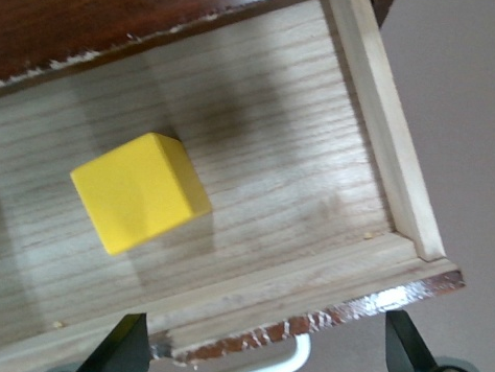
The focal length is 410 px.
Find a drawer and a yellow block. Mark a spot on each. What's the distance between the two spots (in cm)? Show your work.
Drawer: pixel (281, 102), depth: about 25.5 cm
Yellow block: pixel (141, 190), depth: about 20.8 cm
Offset in the image plane: about 8.8 cm
Depth offset = 25.5 - 20.8 = 4.7 cm
Distance = sqrt(offset in the image plane^2 + depth offset^2) = sqrt(8.8^2 + 4.7^2) = 10.0 cm
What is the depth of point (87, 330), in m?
0.233
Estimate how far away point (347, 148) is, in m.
0.254
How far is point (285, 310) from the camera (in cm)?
19.9
